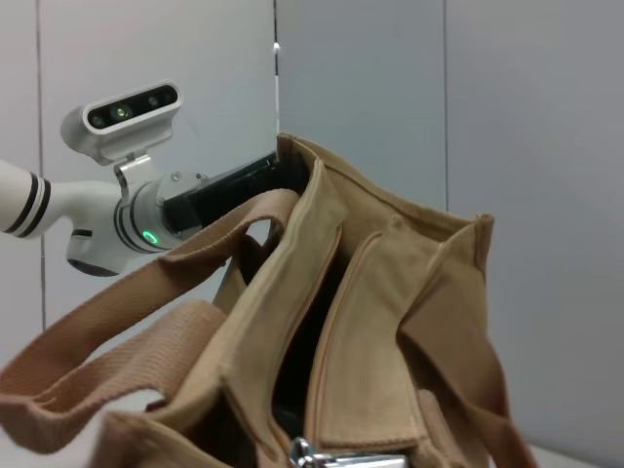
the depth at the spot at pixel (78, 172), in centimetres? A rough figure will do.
about 91 cm
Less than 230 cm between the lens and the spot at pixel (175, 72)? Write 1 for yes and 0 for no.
1
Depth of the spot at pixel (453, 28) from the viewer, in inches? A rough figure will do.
about 32 in
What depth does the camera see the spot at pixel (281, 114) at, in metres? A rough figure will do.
about 1.12 m
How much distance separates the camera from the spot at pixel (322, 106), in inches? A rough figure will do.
about 40 in
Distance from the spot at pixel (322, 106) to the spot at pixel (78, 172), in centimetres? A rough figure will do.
about 41 cm
